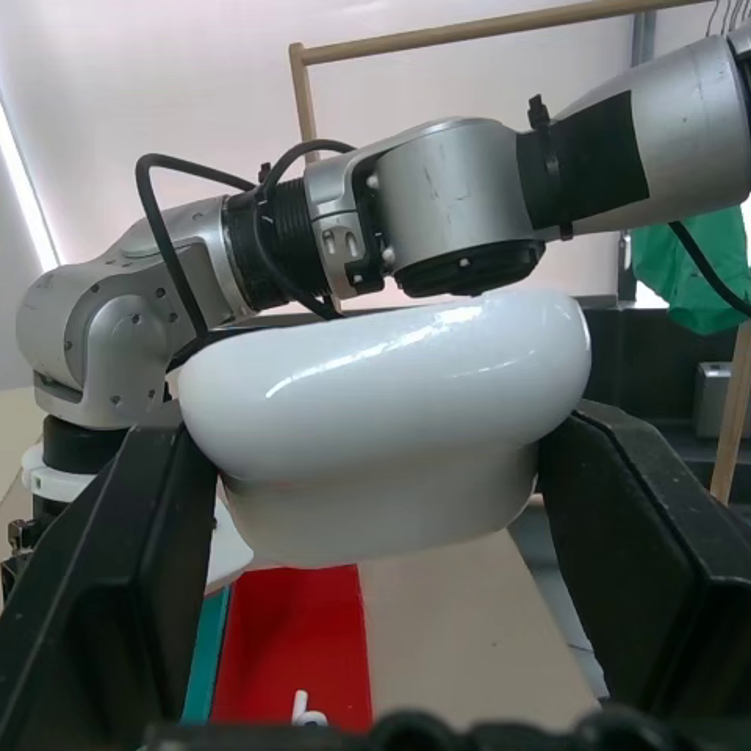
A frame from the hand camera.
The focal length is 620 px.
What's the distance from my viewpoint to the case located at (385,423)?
7.7 centimetres
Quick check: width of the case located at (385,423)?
4.7 centimetres
